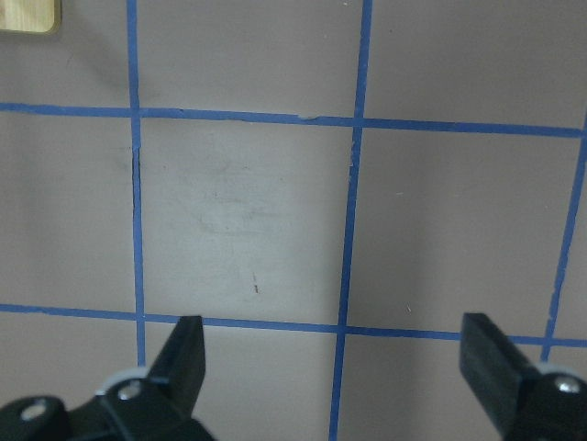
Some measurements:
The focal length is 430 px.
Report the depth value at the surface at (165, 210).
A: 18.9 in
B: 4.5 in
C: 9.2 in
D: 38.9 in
A: 18.9 in

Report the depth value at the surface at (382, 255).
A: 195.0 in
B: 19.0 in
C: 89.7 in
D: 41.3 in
B: 19.0 in

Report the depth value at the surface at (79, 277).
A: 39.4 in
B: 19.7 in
B: 19.7 in

